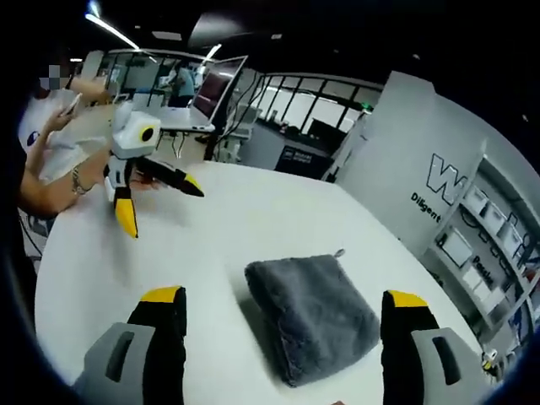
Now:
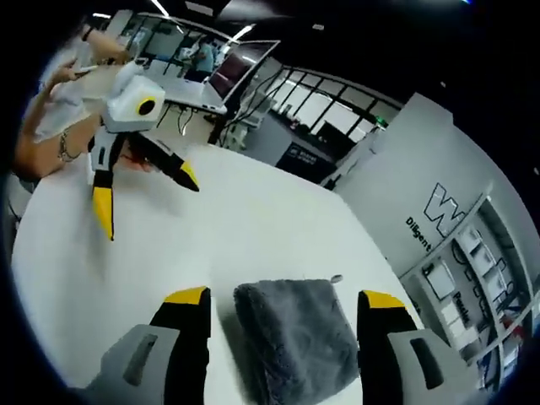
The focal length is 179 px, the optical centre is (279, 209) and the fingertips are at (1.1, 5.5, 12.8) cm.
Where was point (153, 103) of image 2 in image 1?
[152, 130]
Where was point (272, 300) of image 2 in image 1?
[279, 275]
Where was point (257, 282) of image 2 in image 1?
[263, 262]
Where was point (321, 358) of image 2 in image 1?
[334, 324]
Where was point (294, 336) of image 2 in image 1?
[305, 305]
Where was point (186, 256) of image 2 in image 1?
[200, 255]
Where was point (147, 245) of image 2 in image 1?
[166, 251]
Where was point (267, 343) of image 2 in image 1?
[279, 310]
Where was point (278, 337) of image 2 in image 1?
[288, 305]
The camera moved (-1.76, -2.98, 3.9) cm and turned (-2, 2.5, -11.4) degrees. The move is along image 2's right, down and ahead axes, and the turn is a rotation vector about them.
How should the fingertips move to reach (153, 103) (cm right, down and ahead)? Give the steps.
In image 1: (152, 130)
Lens distortion: too large to triangulate
Depth by eye ~ 16.1 cm
Right of the camera ~ -16.6 cm
Down from the camera ~ -14.1 cm
From the fingertips = (right, down, depth) - fingertips = (-16.6, -14.1, 16.1) - (1.1, 5.5, 12.8) = (-17.7, -19.6, 3.3) cm
Would the fingertips close on that exact spot? no
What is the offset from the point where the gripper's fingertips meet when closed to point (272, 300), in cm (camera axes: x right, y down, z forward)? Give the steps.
In image 1: (279, 275)
Lens distortion: too large to triangulate
Depth by eye ~ 17.7 cm
Right of the camera ~ -0.8 cm
Down from the camera ~ 9.9 cm
From the fingertips = (right, down, depth) - fingertips = (-0.8, 9.9, 17.7) - (1.1, 5.5, 12.8) = (-1.9, 4.4, 4.9) cm
Would the fingertips close on that exact spot? no
